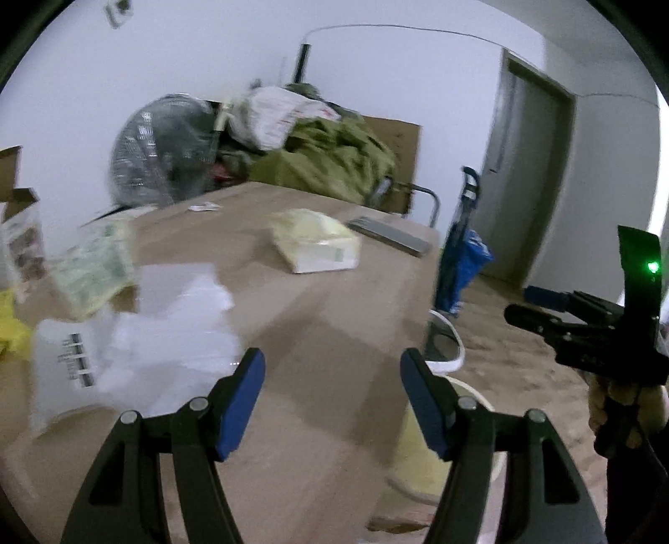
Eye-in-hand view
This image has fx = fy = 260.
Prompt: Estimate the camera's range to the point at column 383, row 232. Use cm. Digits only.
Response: 48.7

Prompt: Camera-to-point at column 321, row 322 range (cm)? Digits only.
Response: 26.5

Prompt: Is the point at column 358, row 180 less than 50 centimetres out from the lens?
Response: No.

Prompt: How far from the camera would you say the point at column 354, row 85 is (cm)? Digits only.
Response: 153.6

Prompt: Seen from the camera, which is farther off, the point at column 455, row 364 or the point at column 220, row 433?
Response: point at column 455, row 364

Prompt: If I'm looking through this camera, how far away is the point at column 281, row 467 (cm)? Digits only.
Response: 13.5

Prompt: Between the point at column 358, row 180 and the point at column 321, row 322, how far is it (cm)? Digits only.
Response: 62.8

